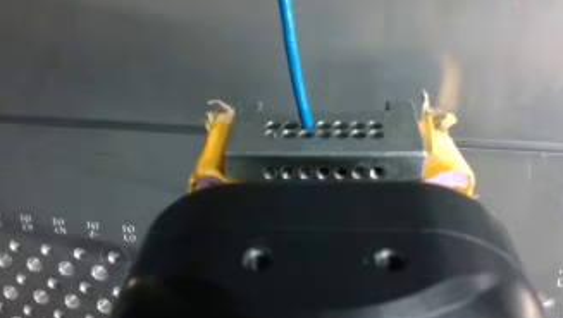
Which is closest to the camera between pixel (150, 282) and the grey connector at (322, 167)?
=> Pixel (150, 282)
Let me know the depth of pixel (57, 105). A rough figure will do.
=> Approximately 10 in
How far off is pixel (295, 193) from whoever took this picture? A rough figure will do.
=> Approximately 4 in
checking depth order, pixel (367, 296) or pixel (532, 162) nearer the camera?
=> Pixel (367, 296)
